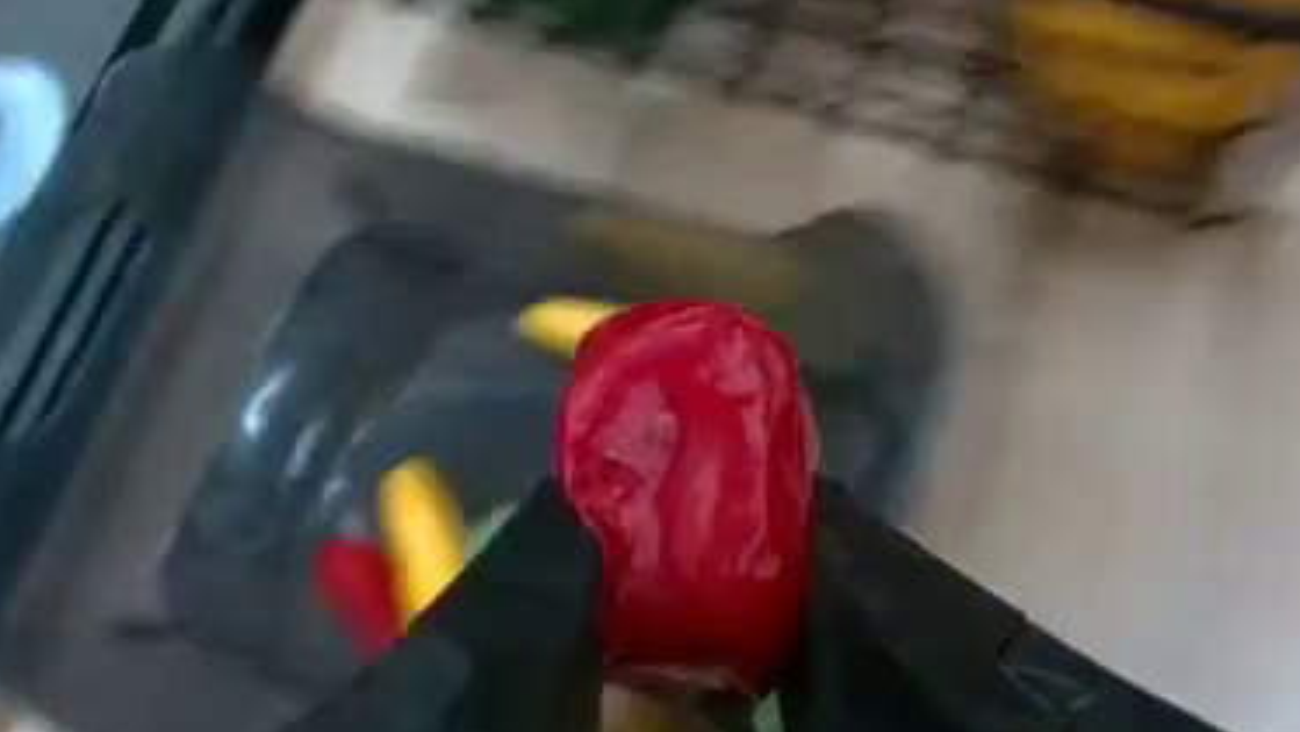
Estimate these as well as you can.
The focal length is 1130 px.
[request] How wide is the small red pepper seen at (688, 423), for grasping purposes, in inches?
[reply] approximately 0.8in
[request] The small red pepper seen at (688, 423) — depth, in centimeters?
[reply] approximately 9.3cm
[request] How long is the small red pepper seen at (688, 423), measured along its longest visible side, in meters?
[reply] approximately 0.032m
